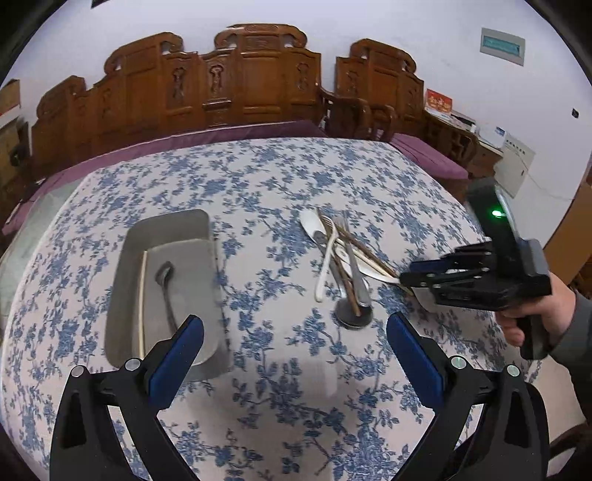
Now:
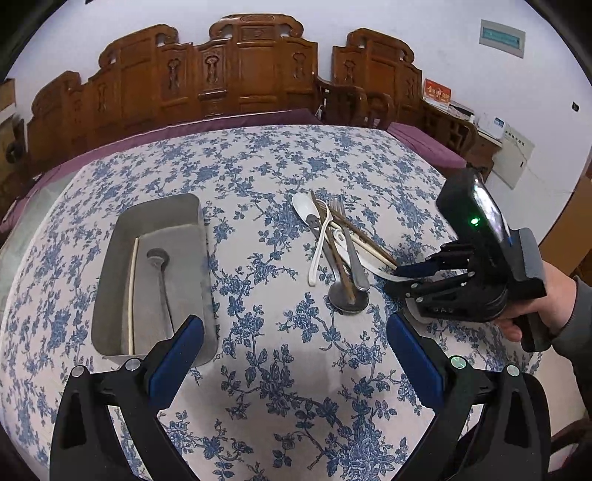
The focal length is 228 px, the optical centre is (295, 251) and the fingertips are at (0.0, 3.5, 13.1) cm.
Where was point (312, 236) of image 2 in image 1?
[319, 253]
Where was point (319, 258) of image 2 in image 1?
[326, 274]
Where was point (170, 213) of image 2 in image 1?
[179, 227]
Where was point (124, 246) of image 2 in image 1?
[133, 259]
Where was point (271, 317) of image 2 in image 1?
[280, 332]
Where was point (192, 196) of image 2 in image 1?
[201, 212]
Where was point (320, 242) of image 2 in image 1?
[326, 259]
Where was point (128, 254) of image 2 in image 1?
[137, 267]
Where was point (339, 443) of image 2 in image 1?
[345, 450]
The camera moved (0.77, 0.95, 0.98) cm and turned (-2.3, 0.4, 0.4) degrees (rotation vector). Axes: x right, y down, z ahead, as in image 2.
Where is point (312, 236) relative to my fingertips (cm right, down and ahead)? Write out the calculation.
Match in image 1: (319, 253)
Lens distortion: small
Without the rotation = (319, 253) rotated by (2.3, -0.4, -0.4) degrees = (317, 244)
Shift in y = 244 − 236 = 8 px, too small to triangulate
Depth ≈ 31.1 cm
Right of the camera = (x − centre x) × depth ÷ focal length = (312 − 295) × 31.1 ÷ 228 = 2.3 cm
Down from the camera = (y − centre y) × depth ÷ focal length = (236 − 251) × 31.1 ÷ 228 = -2.0 cm
Offset = (right, down, depth) − fingertips = (2.3, -2.0, 31.1) − (0.0, 3.5, 13.1) = (2.3, -5.5, 18.0) cm
If I closed now, would that point be between the fingertips? no
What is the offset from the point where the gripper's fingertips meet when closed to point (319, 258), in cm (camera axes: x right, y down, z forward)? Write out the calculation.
Match in image 1: (326, 274)
Lens distortion: small
Without the rotation = (326, 274) rotated by (2.3, -0.4, -0.4) degrees = (324, 265)
Shift in y = 265 − 258 = 7 px, too small to triangulate
Depth ≈ 28.2 cm
Right of the camera = (x − centre x) × depth ÷ focal length = (319 − 295) × 28.2 ÷ 228 = 3.0 cm
Down from the camera = (y − centre y) × depth ÷ focal length = (258 − 251) × 28.2 ÷ 228 = 0.9 cm
Offset = (right, down, depth) − fingertips = (3.0, 0.9, 28.2) − (0.0, 3.5, 13.1) = (3.0, -2.6, 15.1) cm
If I closed now, would that point be between the fingertips? no
